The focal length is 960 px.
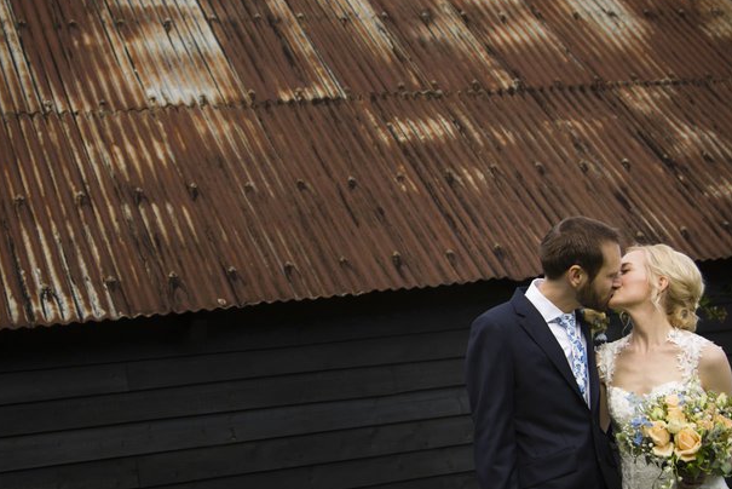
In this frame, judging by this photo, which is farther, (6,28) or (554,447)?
(6,28)

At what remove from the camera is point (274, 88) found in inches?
297

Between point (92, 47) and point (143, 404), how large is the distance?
3.15m

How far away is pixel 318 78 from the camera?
7.80 meters

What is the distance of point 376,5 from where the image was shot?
354 inches

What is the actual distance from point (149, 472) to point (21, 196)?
6.31 ft

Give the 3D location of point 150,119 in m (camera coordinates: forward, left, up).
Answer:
(6.95, 1.57, 0.91)

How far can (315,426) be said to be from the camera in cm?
620

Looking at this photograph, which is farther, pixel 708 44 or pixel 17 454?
pixel 708 44

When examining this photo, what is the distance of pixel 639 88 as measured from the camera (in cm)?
854

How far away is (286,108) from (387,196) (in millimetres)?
1212

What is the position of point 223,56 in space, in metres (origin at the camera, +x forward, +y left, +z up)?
(7.79, 1.16, 1.53)

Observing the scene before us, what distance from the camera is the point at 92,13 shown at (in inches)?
315

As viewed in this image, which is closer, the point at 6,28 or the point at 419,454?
the point at 419,454

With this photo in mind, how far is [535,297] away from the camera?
3687 mm

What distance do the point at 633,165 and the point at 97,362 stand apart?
4330 mm

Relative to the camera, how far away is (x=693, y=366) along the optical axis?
151 inches

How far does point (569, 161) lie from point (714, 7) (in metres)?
3.68

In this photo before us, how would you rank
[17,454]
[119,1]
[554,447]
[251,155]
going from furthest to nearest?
[119,1], [251,155], [17,454], [554,447]

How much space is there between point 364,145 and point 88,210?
214 cm

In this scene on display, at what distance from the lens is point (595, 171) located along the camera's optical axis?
7449 mm

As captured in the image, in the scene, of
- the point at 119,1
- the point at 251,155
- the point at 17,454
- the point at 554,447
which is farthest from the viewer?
the point at 119,1

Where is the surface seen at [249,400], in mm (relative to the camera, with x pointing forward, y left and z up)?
(6092, 741, -990)
